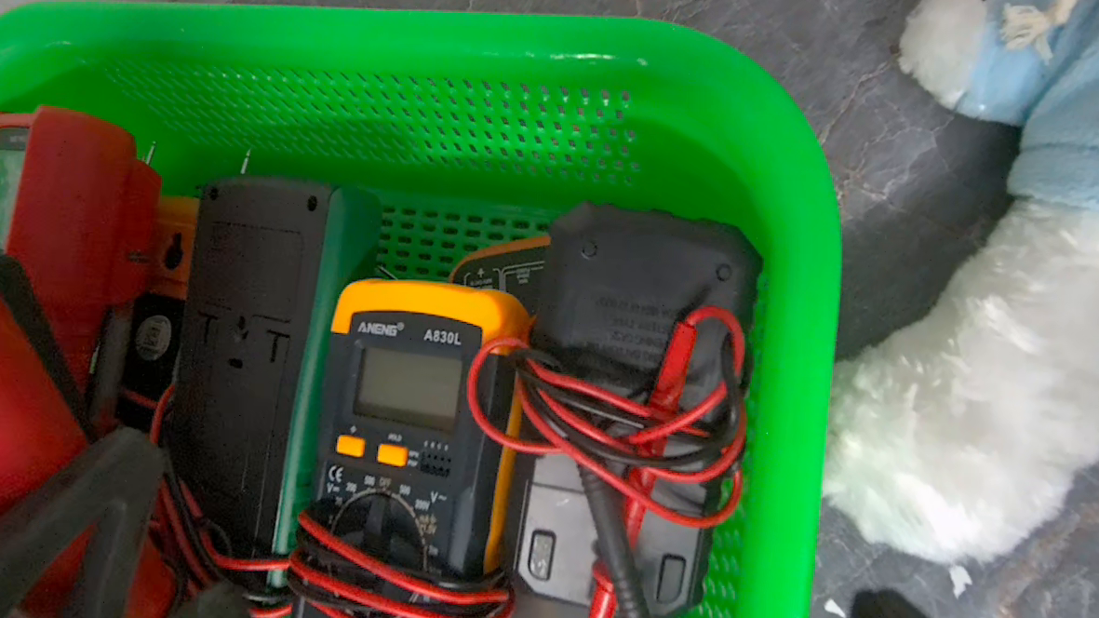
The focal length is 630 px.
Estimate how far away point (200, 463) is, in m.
0.24
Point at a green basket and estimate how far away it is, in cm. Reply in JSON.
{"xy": [495, 119], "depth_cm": 24.5}
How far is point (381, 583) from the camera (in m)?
0.19
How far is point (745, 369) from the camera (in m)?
0.19
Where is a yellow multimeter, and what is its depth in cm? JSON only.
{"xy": [415, 476], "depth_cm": 19.8}
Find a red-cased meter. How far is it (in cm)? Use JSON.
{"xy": [61, 189], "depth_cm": 24.2}
